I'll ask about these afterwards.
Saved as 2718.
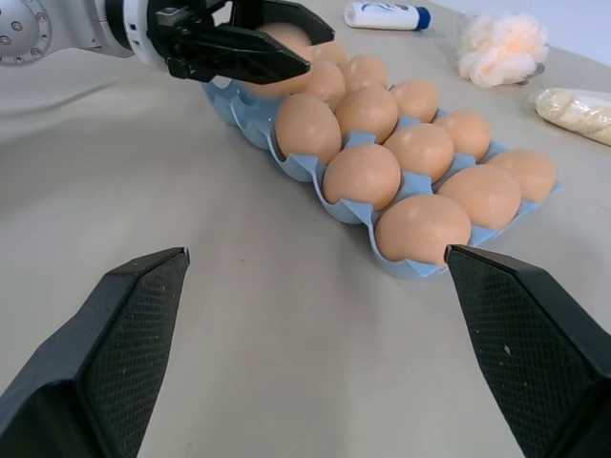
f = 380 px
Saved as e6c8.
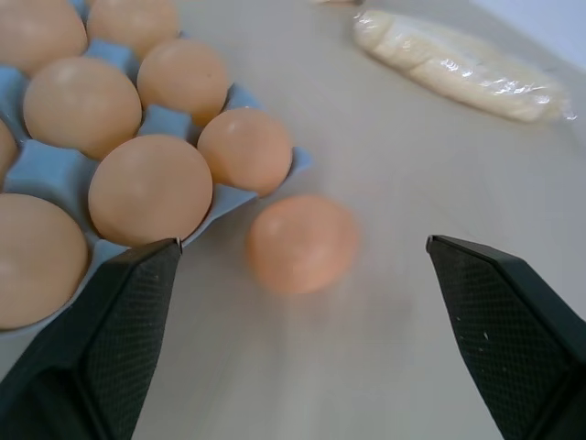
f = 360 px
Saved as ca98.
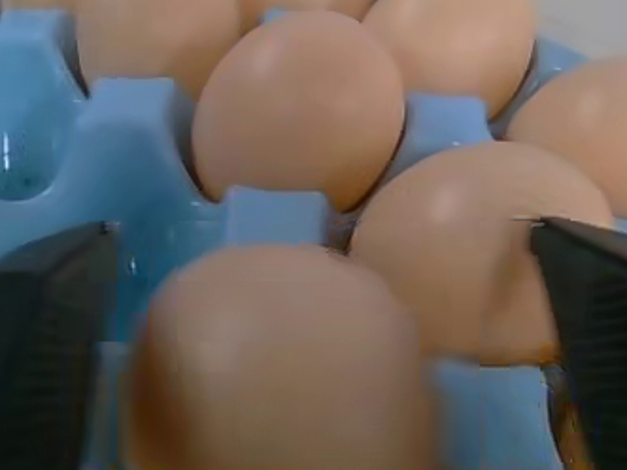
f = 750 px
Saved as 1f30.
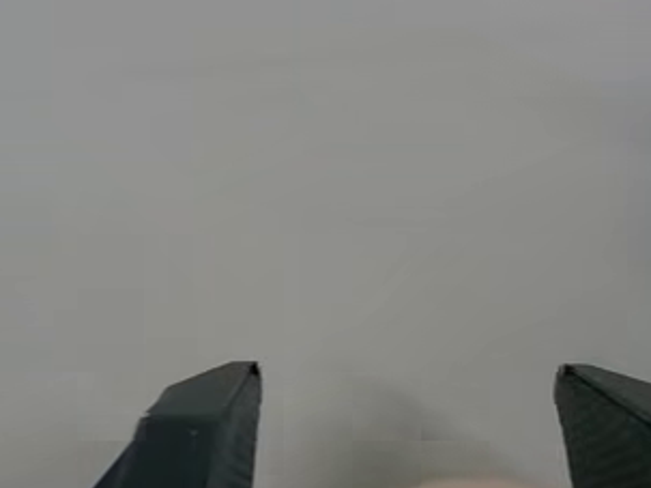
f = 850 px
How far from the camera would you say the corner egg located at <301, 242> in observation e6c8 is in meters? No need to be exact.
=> 0.14 m.
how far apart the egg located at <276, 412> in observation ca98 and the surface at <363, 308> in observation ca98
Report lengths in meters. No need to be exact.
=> That's roughly 0.02 m.
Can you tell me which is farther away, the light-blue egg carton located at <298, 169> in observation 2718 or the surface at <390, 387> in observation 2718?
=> The light-blue egg carton located at <298, 169> in observation 2718 is more distant.
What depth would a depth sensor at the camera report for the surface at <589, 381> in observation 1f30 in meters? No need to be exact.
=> About 0.10 m.
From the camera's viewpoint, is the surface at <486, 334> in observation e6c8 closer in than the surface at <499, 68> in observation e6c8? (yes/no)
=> yes
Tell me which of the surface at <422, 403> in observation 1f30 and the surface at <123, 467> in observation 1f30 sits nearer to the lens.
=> That's the surface at <123, 467> in observation 1f30.
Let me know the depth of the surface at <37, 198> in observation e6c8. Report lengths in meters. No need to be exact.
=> 0.12 m or so.
